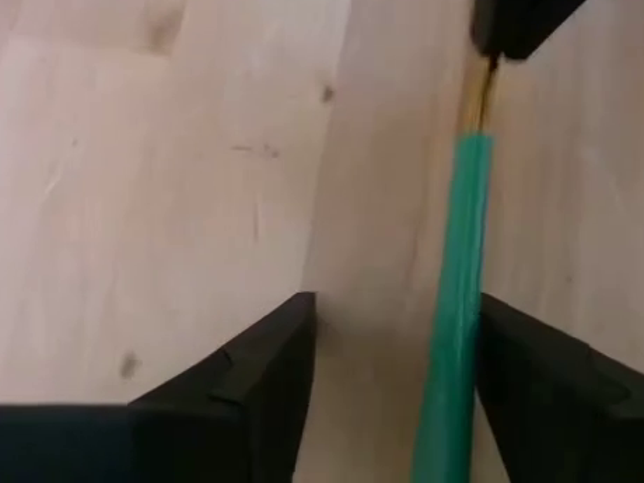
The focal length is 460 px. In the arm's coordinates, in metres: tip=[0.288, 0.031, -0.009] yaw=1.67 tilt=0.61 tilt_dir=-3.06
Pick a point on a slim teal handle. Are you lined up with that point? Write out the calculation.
Slim teal handle: at (452, 301)
Where the gripper would land if lowered vertically: (395, 316)
Error right in the image ≈ 0.012 m
Error up in the image ≈ 0.002 m
Image right, in the arm's axes = (cos(yaw), sin(yaw)) = (cos(1.67), sin(1.67)) = (-0.099, 0.995)
Image up, in the arm's axes = (-sin(yaw), cos(yaw)) = (-0.995, -0.099)
Move = error right × image right + error up × image up = 0.012 × (-0.099, 0.995) + 0.002 × (-0.995, -0.099) = (-0.003, 0.012) m
Target = tip + move = (0.288, 0.031) + (-0.003, 0.012) = (0.285, 0.043) m
Distance to move = √((-0.003)² + 0.012²) = 0.012 m
Lined up (within 0.02 m)? 0.012 < 0.02, so yes
